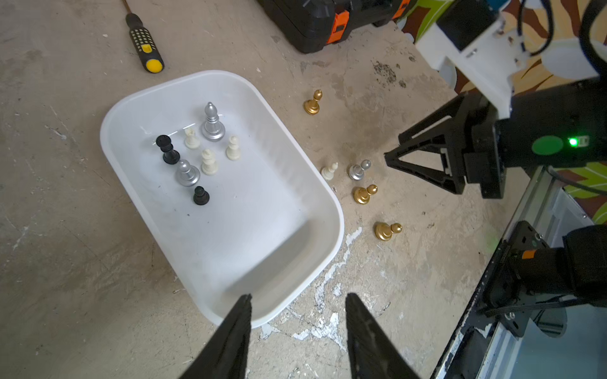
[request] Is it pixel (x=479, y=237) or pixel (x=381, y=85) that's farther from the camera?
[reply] Pixel (x=381, y=85).
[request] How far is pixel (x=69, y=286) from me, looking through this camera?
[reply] Roughly 0.200m.
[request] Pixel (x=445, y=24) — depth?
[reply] Roughly 0.161m.
